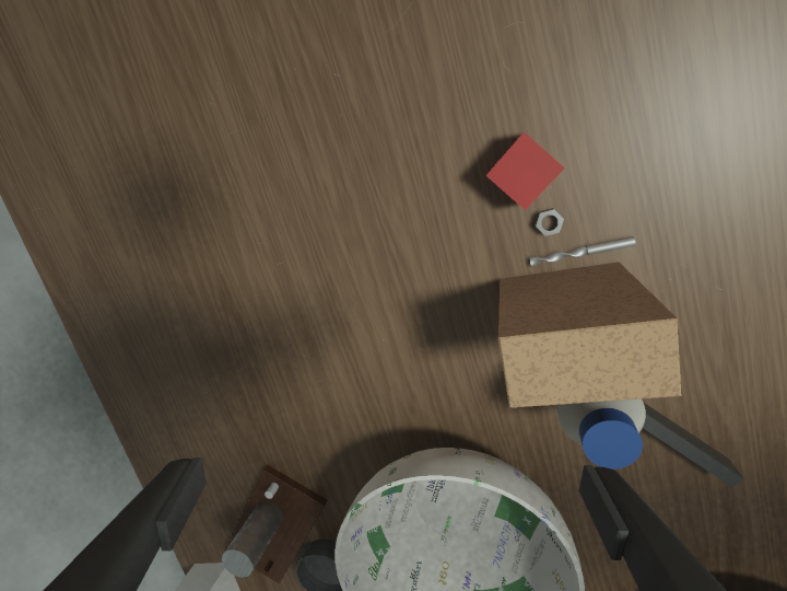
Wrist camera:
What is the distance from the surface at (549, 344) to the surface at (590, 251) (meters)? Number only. 0.12
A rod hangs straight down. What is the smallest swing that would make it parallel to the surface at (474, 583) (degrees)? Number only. 47
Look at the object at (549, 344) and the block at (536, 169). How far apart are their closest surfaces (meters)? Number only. 0.05
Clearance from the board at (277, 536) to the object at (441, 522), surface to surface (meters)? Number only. 0.05
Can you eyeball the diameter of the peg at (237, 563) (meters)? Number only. 0.03
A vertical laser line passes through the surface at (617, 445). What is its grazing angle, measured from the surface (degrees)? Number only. 90
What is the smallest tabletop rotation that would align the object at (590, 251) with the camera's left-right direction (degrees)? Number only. 15
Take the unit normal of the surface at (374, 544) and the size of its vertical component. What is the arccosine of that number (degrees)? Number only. 58
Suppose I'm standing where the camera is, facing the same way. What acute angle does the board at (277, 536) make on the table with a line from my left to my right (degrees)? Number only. 63
